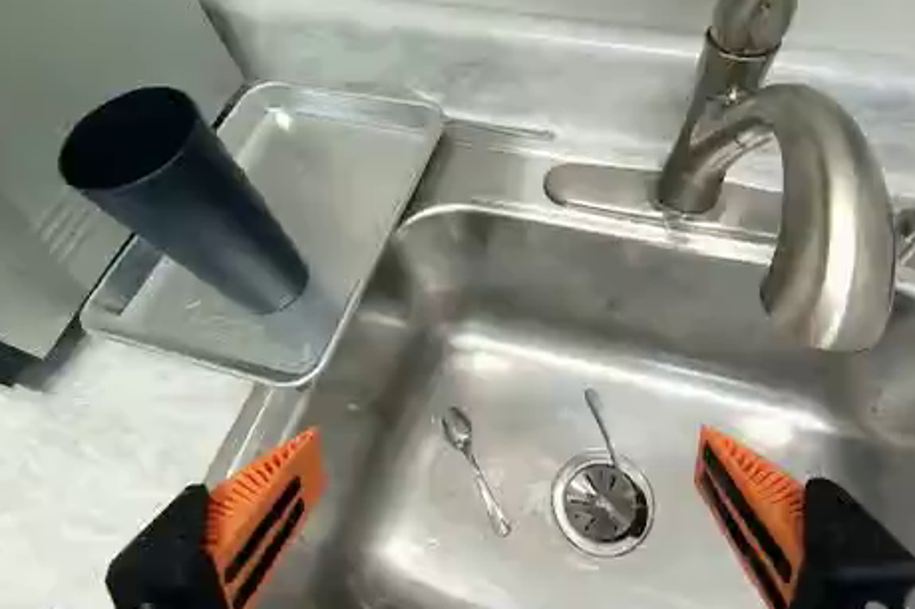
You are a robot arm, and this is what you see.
The span of the dark blue cup from edge to edge is 0.085 meters.
The scene depth at the sink basin is 0.513 meters.
Looking at the faucet and the metal tray, the one further back is the metal tray.
